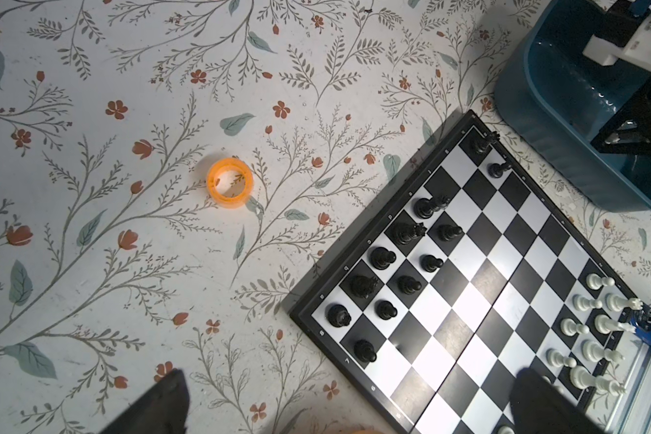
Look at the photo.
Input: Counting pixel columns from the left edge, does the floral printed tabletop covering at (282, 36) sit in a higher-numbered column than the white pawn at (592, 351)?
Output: No
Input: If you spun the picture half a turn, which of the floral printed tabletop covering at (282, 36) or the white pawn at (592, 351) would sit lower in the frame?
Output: The floral printed tabletop covering
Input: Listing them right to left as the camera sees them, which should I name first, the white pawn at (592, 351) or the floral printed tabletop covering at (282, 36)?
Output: The white pawn
